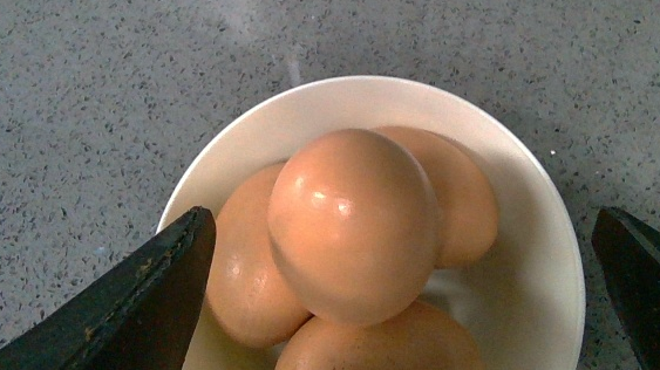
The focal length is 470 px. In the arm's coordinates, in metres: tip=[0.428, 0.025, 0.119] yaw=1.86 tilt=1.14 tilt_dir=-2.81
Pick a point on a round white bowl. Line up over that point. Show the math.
Round white bowl: pixel (541, 349)
Where the gripper would land: (395, 220)
Offset right in the image ≈ 0.038 m
Offset up in the image ≈ -0.020 m
Image right, in the arm's axes = (cos(yaw), sin(yaw)) = (cos(1.86), sin(1.86)) = (-0.285, 0.958)
Image up, in the arm's axes = (-sin(yaw), cos(yaw)) = (-0.958, -0.285)
Move = offset right × image right + offset up × image up = 0.038 × (-0.285, 0.958) + (-0.020) × (-0.958, -0.285) = (0.008, 0.042) m
New position = tip + move = (0.428, 0.025) + (0.008, 0.042) = (0.436, 0.067) m
Distance to move = √(0.008² + 0.042²) = 0.043 m
Lined up before the move (within 0.02 m)? 0.043 ≥ 0.02, so no
